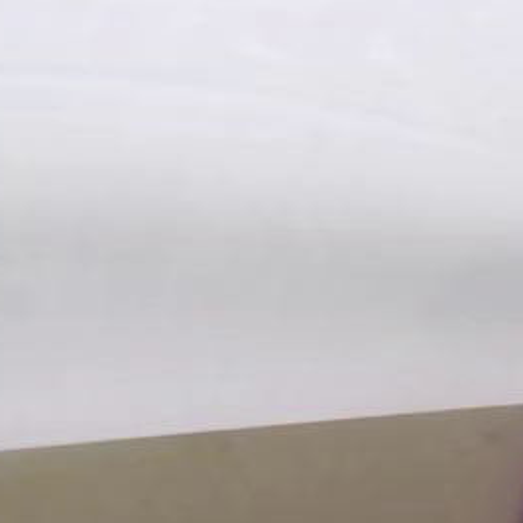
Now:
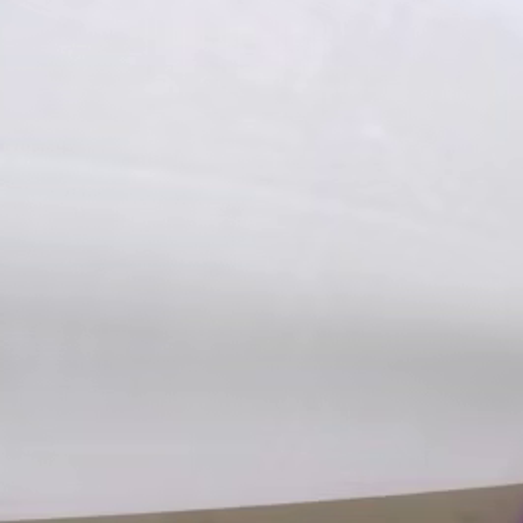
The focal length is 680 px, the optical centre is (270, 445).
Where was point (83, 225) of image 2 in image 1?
[85, 146]
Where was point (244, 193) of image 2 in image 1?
[252, 107]
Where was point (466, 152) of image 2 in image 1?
[484, 61]
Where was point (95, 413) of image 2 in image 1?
[107, 340]
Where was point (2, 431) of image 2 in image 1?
[13, 363]
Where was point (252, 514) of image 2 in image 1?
[272, 437]
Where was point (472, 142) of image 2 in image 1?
[490, 51]
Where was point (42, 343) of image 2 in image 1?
[48, 270]
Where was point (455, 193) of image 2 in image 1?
[473, 104]
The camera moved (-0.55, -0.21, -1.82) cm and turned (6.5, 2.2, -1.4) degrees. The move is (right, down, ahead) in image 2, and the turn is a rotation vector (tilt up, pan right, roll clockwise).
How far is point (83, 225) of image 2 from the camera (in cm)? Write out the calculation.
Match in image 1: (85, 146)
Lens distortion: too large to triangulate
Depth ≈ 48.3 cm
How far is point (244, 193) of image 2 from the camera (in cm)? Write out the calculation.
Match in image 1: (252, 107)
Lens distortion: too large to triangulate
Depth ≈ 51.4 cm
